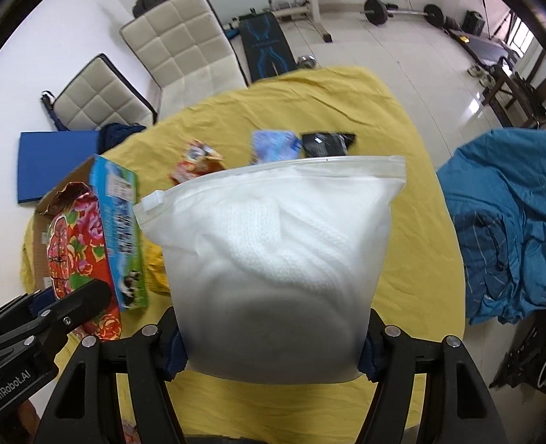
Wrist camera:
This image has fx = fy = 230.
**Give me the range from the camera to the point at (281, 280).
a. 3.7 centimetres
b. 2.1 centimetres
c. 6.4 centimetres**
c

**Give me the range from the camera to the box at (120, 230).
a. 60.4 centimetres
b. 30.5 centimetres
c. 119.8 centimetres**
b

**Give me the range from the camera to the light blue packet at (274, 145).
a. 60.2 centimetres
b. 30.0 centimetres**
b

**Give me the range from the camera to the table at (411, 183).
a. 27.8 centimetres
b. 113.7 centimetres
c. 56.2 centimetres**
a

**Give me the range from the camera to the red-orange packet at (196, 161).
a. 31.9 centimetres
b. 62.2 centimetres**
a

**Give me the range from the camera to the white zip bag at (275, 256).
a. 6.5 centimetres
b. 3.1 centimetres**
a

